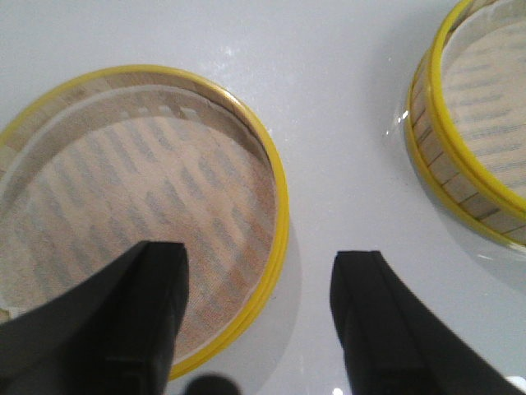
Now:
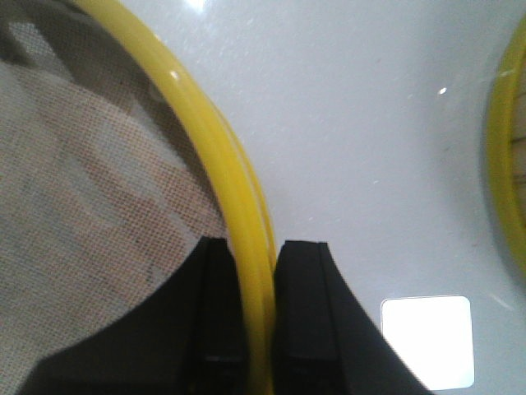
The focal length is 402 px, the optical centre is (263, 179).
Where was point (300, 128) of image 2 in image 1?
[304, 126]
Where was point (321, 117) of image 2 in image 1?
[316, 120]
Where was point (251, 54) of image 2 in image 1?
[277, 92]
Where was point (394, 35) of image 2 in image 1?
[351, 78]
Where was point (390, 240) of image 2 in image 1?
[358, 181]
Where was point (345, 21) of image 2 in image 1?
[325, 73]
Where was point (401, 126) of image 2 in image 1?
[359, 122]
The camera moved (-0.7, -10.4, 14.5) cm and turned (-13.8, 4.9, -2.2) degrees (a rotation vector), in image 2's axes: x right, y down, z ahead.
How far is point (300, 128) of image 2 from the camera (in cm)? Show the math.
In image 1: (304, 126)
Lens distortion: small
With the camera's turn undone = (304, 126) rotated by (13.8, -4.9, 2.2) degrees = (275, 24)
Disparity in y = 24 − 128 = -104 px
Pixels from centre = 24 − 179 = -155 px
Depth = (focal length × move down − pixels from centre × move ahead) / disparity = (402 × (-10.4) − (-155) × 14.5) / (-104) = (-4180.8 − (-2247.5)) / (-104) = -1933.3 / (-104) = 18.6 cm
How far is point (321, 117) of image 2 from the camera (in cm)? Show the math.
In image 1: (316, 120)
Lens distortion: small
With the camera's turn undone = (316, 120) rotated by (13.8, -4.9, 2.2) degrees = (288, 18)
Disparity in y = 18 − 117 = -99 px
Pixels from centre = 18 − 179 = -161 px
Depth = (focal length × move down − pixels from centre × move ahead) / disparity = (402 × (-10.4) − (-161) × 14.5) / (-99) = (-4180.8 − (-2334.5)) / (-99) = -1846.3 / (-99) = 18.6 cm
